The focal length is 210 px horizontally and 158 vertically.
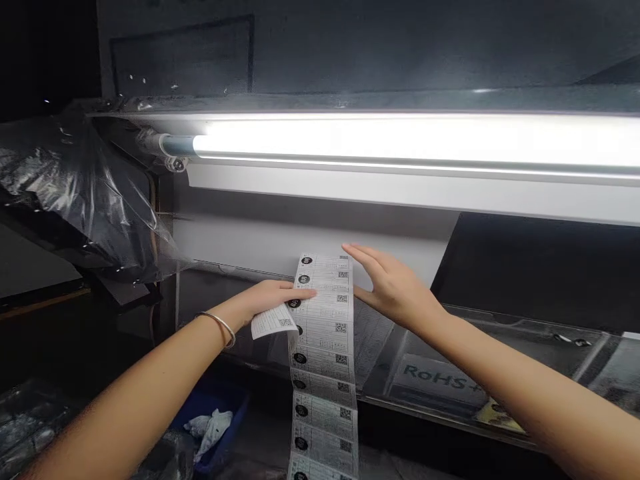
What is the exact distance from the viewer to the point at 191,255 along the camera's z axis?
432 mm

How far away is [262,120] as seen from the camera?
0.578ft

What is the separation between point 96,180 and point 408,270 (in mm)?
415

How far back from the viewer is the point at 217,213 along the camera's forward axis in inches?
16.30

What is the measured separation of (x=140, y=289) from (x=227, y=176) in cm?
34.0

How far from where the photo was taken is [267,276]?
0.43 m

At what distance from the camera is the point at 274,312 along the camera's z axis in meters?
0.27

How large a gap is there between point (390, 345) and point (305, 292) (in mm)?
261

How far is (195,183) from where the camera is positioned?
273 millimetres

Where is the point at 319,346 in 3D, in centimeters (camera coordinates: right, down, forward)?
(-0.3, 19.4, 29.0)

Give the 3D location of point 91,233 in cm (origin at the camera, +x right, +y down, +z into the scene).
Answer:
(-26.9, -1.0, 20.6)

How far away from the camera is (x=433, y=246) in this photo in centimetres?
41.5

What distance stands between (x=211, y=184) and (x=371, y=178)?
0.21m

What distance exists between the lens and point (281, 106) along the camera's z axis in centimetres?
17.3

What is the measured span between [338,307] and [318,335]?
0.06 meters

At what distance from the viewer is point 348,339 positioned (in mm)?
282

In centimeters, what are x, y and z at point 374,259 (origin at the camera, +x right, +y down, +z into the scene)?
(6.9, 3.5, 29.5)

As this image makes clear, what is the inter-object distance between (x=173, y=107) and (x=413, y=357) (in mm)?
618
